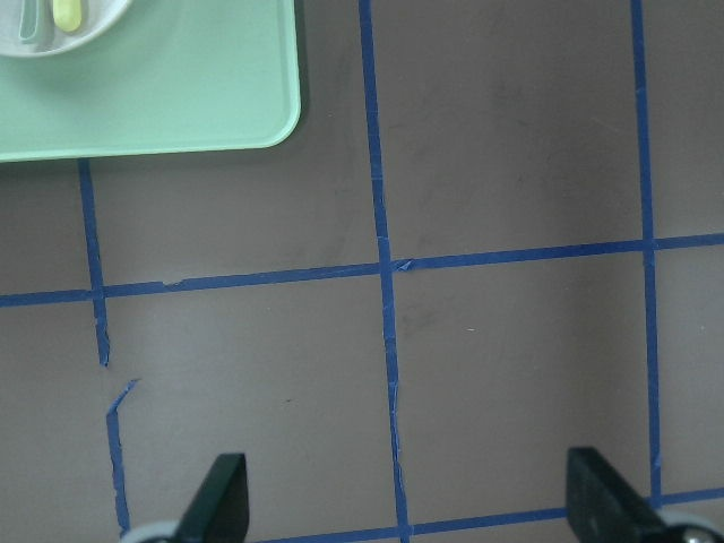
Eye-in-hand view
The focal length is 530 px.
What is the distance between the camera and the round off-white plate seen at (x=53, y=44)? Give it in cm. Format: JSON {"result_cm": 42.3}
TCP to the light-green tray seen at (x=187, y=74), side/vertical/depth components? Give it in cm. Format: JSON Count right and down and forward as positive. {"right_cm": -16.0, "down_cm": -19.2, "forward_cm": 29.1}
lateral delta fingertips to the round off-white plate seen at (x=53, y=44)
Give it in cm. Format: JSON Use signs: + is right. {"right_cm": -26.6}
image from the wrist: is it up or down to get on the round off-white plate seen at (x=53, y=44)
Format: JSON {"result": "up"}
